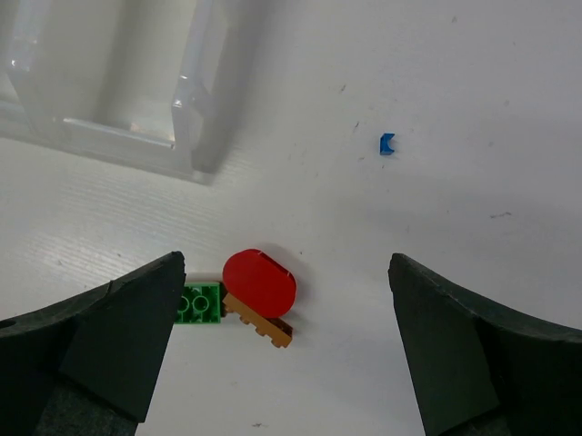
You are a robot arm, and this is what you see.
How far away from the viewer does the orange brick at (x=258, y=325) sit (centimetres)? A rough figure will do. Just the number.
28
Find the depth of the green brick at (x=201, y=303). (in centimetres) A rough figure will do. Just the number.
29
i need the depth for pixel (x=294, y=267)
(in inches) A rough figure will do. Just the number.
12
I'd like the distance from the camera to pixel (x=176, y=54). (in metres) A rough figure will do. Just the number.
0.32
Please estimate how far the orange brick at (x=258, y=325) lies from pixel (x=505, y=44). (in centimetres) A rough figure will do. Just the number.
33
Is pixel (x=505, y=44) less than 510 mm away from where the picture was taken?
yes
